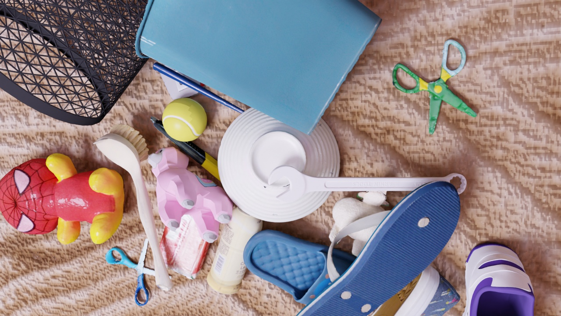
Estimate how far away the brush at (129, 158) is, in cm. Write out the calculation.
Edges: (106, 134), (172, 287)
Real span across the line of sight ≈ 25.9 cm
Span in pixels = sqrt((172 - 106)^2 + (287 - 134)^2) = 167 px
Focal length ≈ 400 px
Distance from the camera = focal length * real span / span in pixels = 400 * 25.9 / 167 = 62.0 cm
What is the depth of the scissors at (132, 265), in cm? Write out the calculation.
Edges: (121, 249), (136, 304)
Real span across the line of sight ≈ 10.0 cm
Span in pixels = sqrt((136 - 121)^2 + (304 - 249)^2) = 57 px
Distance from the camera = focal length * real span / span in pixels = 400 * 10.0 / 57 = 70.2 cm
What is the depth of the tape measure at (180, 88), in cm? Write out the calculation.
Edges: (162, 79), (202, 85)
Real span across the line of sight ≈ 6.3 cm
Span in pixels = sqrt((202 - 162)^2 + (85 - 79)^2) = 40 px
Distance from the camera = focal length * real span / span in pixels = 400 * 6.3 / 40 = 63.0 cm
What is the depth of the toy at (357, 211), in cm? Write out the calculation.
Edges: (386, 194), (351, 252)
Real span across the line of sight ≈ 9.6 cm
Span in pixels = sqrt((386 - 351)^2 + (252 - 194)^2) = 68 px
Distance from the camera = focal length * real span / span in pixels = 400 * 9.6 / 68 = 56.5 cm
